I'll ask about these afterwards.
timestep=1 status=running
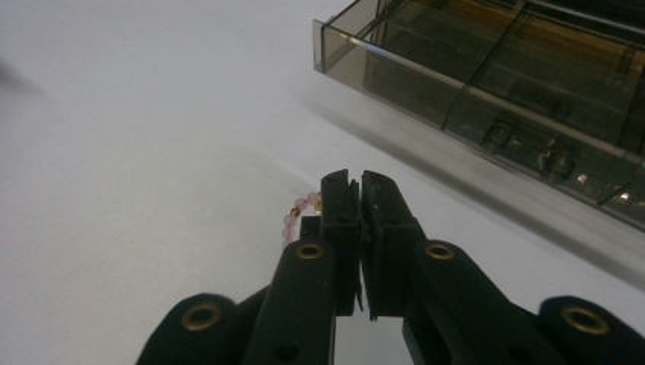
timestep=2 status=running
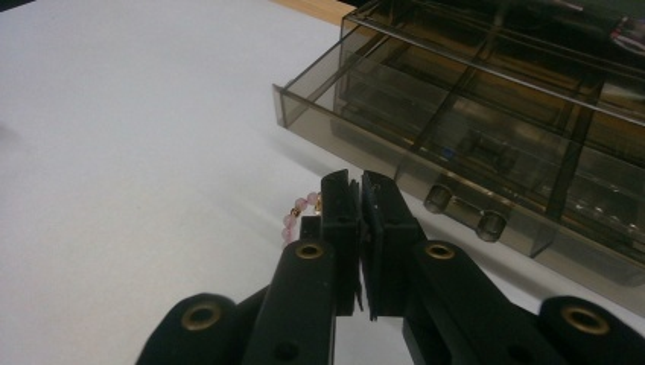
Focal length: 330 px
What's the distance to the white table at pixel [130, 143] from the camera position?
~27.7 cm
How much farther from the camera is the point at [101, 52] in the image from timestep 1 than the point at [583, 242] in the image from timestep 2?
17.6 cm
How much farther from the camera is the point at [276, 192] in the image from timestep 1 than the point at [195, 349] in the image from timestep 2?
16.9 cm
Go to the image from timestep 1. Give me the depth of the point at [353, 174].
~22.9 cm
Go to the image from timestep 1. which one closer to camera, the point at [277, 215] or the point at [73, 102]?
The point at [277, 215]
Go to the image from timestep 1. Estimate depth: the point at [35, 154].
~23.3 cm
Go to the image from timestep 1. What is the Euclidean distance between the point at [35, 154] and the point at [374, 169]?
~24.0 cm
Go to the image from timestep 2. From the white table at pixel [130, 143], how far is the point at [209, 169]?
~7.7 cm
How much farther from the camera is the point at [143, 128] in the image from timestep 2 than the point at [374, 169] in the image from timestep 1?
5.7 cm
